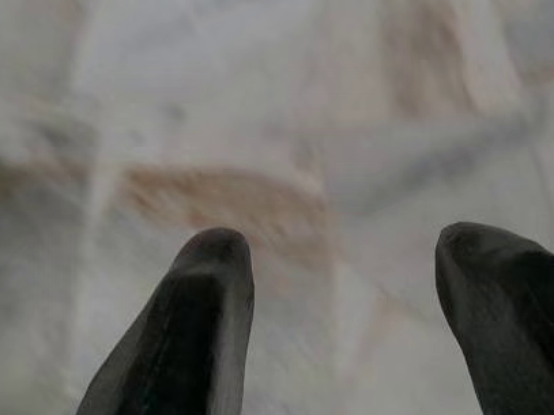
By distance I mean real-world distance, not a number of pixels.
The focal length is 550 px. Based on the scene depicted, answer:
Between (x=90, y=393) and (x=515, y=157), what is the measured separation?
851 millimetres

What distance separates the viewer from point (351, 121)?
2.612 ft

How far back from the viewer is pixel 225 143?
0.759 metres

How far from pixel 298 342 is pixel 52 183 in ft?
1.240

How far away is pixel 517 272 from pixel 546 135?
2.825 ft

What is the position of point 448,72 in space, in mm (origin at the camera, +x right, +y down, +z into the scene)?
(263, -205, 833)

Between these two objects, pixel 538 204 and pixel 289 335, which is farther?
pixel 538 204

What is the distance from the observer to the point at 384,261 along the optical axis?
0.749m

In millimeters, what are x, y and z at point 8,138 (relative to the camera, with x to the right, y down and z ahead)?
(-350, -90, 725)

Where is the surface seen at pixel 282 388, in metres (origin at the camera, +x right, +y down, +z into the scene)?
(0.008, 0.229, 0.694)

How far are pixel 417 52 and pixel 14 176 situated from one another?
59.7 centimetres

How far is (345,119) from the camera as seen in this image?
31.33 inches

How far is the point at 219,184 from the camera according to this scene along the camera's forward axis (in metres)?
0.743

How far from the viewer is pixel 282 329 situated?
2.327 feet

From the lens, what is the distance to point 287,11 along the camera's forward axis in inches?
32.53

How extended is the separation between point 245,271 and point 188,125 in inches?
26.72

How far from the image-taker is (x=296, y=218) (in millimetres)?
745

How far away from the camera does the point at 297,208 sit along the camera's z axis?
748 mm

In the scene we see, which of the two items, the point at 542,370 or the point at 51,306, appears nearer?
the point at 542,370

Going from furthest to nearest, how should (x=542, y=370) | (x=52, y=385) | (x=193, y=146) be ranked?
1. (x=193, y=146)
2. (x=52, y=385)
3. (x=542, y=370)

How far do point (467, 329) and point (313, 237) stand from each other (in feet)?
2.142

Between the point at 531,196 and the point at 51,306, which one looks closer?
the point at 51,306

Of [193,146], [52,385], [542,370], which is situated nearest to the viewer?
[542,370]
